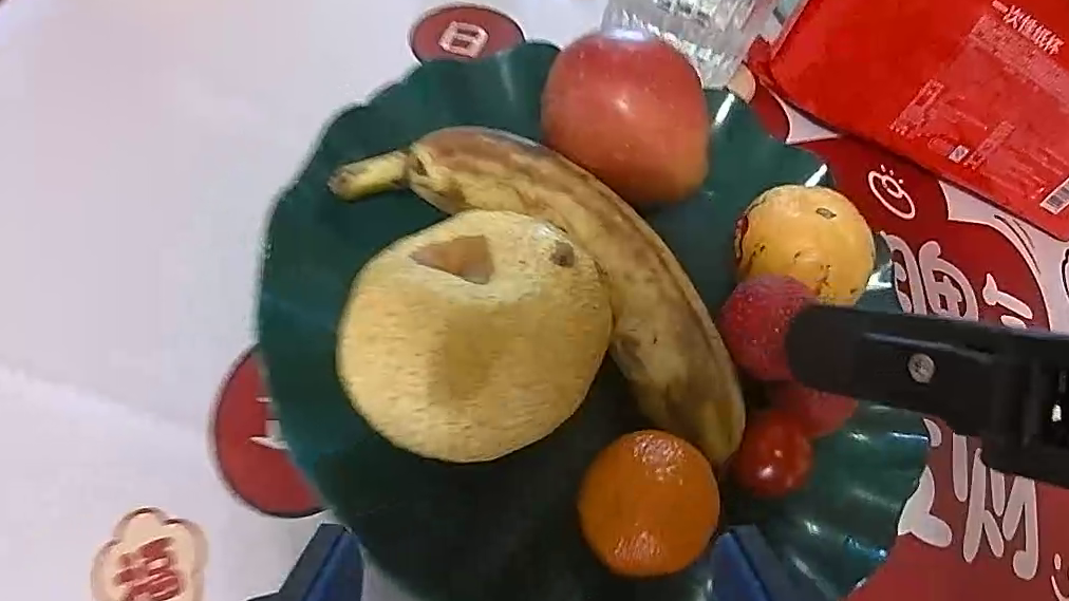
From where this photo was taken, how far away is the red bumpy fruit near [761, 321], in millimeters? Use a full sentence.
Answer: The red bumpy fruit near [761, 321] appears at a camera distance of 190 mm.
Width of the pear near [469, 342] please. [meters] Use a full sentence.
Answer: The pear near [469, 342] is roughly 0.072 m across.
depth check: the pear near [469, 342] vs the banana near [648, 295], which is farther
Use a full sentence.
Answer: Of the pear near [469, 342] and the banana near [648, 295], the more distant from the viewpoint is the banana.
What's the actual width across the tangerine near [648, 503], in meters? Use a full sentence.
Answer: Measured across, the tangerine near [648, 503] comes to 0.040 m.
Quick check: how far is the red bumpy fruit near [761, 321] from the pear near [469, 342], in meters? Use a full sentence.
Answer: The distance of the red bumpy fruit near [761, 321] from the pear near [469, 342] is about 0.095 m.
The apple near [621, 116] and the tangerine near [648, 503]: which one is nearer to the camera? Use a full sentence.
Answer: Of the apple near [621, 116] and the tangerine near [648, 503], the lower depth value goes to the tangerine.
